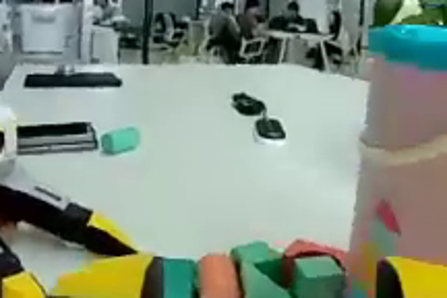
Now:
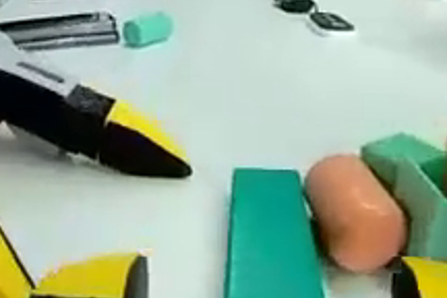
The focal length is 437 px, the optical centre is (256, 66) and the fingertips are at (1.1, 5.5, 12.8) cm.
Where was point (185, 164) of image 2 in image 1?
[132, 249]
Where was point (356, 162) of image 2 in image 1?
[225, 258]
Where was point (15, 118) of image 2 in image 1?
[31, 220]
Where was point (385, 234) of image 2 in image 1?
out of view
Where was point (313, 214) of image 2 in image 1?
[196, 283]
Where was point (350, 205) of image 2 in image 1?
[213, 282]
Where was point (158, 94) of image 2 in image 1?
[123, 192]
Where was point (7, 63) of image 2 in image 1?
[27, 188]
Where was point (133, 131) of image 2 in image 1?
[103, 231]
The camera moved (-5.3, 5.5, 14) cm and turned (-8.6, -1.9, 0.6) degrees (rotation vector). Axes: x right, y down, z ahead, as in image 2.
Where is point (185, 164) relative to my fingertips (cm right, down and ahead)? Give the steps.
In image 1: (132, 249)
Lens distortion: too large to triangulate
Depth by eye ≈ 20.2 cm
Right of the camera ≈ -3.4 cm
Down from the camera ≈ 4.7 cm
Offset = (right, down, depth) - fingertips = (-3.4, 4.7, 20.2) - (1.1, 5.5, 12.8) = (-4.5, -0.8, 7.4) cm
Would closing now pinch that exact spot? no
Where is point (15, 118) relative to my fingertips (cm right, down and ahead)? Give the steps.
In image 1: (31, 220)
Lens distortion: too large to triangulate
Depth by eye ≈ 19.2 cm
Right of the camera ≈ -12.0 cm
Down from the camera ≈ 2.6 cm
Offset = (right, down, depth) - fingertips = (-12.0, 2.6, 19.2) - (1.1, 5.5, 12.8) = (-13.1, -2.9, 6.4) cm
Would closing now pinch that exact spot? no
